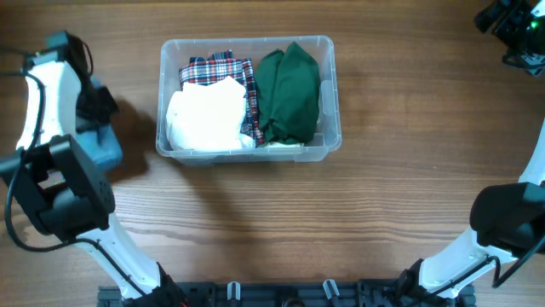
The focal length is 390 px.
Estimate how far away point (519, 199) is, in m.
0.431
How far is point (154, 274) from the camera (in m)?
0.672
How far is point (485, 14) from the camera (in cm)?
63.5
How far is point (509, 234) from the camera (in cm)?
48.4
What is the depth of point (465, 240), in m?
0.568
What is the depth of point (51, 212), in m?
0.495
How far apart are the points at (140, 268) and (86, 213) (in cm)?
17.1
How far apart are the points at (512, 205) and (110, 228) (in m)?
0.512
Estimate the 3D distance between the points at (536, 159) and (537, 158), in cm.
0.2
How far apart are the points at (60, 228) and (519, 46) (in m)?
0.726
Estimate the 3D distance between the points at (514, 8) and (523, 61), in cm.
8.9
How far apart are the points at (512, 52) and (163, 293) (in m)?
0.713
